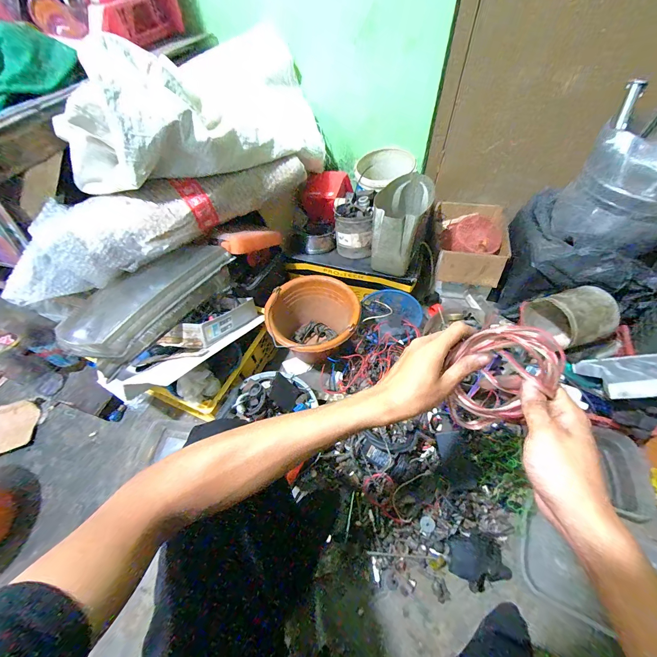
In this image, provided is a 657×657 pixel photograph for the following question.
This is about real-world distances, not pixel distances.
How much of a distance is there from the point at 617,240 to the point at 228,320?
0.95 meters

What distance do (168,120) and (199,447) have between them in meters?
0.56

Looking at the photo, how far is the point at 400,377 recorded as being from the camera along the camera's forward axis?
0.32 m

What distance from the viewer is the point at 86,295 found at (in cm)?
63.3

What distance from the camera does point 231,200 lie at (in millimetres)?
706

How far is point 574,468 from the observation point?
0.23 metres

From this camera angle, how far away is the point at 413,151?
92.2cm

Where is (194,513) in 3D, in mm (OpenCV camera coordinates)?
(-116, 160, 258)

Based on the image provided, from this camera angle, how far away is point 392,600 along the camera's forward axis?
1.880 ft

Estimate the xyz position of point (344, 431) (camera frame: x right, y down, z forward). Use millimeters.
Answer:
(16, 102, 296)

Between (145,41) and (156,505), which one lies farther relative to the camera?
(145,41)

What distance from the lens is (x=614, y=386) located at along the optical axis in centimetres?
56.6

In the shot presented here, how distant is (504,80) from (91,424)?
1.42 meters

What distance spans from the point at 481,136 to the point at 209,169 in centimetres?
78.4

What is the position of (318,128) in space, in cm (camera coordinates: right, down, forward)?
(-3.1, -61.8, 92.4)

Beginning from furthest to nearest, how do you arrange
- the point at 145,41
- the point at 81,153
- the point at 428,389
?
the point at 145,41
the point at 81,153
the point at 428,389

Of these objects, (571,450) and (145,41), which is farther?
(145,41)

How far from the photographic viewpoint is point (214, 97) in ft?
2.54

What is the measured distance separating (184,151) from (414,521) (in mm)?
881

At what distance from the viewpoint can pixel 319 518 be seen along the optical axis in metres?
0.65

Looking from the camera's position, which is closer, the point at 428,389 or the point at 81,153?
the point at 428,389

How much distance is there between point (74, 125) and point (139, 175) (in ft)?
0.43

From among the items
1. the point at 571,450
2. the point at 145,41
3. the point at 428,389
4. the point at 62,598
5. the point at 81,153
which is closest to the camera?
the point at 62,598
